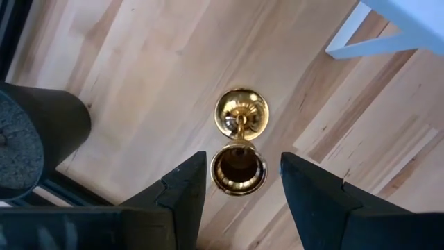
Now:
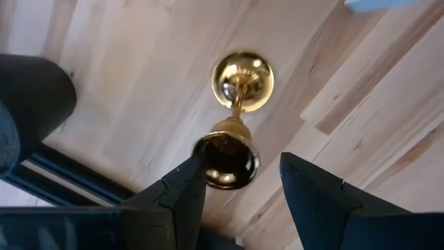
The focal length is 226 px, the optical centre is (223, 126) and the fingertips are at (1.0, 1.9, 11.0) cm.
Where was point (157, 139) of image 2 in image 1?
[163, 165]
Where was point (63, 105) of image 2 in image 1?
[81, 132]
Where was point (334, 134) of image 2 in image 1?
[324, 162]
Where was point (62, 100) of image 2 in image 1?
[80, 128]
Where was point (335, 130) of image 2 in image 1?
[325, 159]
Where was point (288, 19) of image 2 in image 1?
[280, 63]
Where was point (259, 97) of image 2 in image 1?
[256, 128]
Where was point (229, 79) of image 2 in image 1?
[230, 112]
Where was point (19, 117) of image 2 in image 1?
[46, 141]
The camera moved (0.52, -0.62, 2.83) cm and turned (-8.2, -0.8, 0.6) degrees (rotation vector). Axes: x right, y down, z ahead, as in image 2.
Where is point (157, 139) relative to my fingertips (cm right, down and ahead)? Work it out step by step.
In image 1: (163, 165)
Lens distortion: small
Corrected for the turn = (163, 165) rotated by (8.2, 0.8, -0.6) degrees = (167, 133)
Shift in x = 167 - 157 = 10 px
Pixels from centre = 167 - 223 = -56 px
Depth = (focal length * move right - pixels from centre * move ahead) / shift = (226 * 0.52 - (-56) * 2.83) / 10 = (117.52 - (-158.48)) / 10 = 276 / 10 = 27.6 cm
Right of the camera = (x - centre x) * depth / focal length = (157 - 223) * 27.6 / 226 = -8.1 cm
Down from the camera = (y - centre y) * depth / focal length = (139 - 126) * 27.6 / 226 = 1.6 cm
Offset = (right, down, depth) - fingertips = (-8.1, 1.6, 27.6) - (1.0, 1.9, 11.0) = (-9.1, -0.3, 16.6) cm
Is that point where the fingertips would close? no
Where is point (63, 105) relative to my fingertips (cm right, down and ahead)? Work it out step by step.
In image 1: (81, 132)
Lens distortion: small
Corrected for the turn = (81, 132) rotated by (8.2, 0.8, -0.6) degrees = (84, 101)
Shift in x = 84 - 63 = 21 px
Pixels from centre = 84 - 223 = -139 px
Depth = (focal length * move right - pixels from centre * move ahead) / shift = (226 * 0.52 - (-139) * 2.83) / 21 = (117.52 - (-393.37)) / 21 = 510.89 / 21 = 24.3 cm
Right of the camera ~ -17.5 cm
Down from the camera ~ -2.4 cm
Offset = (right, down, depth) - fingertips = (-17.5, -2.4, 24.3) - (1.0, 1.9, 11.0) = (-18.5, -4.3, 13.3) cm
Is that point where the fingertips would close? no
